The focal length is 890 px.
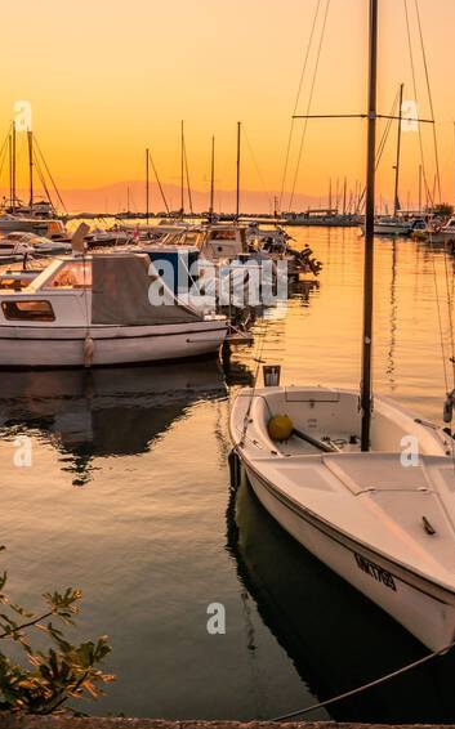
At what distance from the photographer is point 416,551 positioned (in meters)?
8.99

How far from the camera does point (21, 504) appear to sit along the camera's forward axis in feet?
50.4

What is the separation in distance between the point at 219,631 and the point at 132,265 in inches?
721

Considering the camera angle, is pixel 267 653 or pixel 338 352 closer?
pixel 267 653

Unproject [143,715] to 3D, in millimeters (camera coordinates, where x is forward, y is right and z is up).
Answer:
(8653, -808, -3376)

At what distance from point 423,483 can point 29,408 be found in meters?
14.5

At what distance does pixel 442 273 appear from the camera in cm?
7155

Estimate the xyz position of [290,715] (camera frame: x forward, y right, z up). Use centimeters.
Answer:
(855, 60, -333)

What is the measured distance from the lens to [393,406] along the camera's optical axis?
13992mm

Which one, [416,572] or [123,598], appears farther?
[123,598]

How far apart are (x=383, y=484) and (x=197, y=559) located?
133 inches

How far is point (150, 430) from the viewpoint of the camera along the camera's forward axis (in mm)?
20973

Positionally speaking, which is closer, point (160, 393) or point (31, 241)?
point (160, 393)

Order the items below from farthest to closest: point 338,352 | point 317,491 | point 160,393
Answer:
point 338,352
point 160,393
point 317,491

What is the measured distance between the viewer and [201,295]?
102 ft

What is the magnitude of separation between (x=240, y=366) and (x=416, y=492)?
19.4m

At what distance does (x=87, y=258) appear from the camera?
29428 millimetres

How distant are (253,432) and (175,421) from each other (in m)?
8.78

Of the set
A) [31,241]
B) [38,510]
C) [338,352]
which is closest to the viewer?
[38,510]

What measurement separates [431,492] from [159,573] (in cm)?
402

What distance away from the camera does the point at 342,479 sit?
10893 millimetres

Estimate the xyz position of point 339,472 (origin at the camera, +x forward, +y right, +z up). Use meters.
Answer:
(11.07, 1.38, -1.33)

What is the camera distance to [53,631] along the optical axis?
17.6 ft
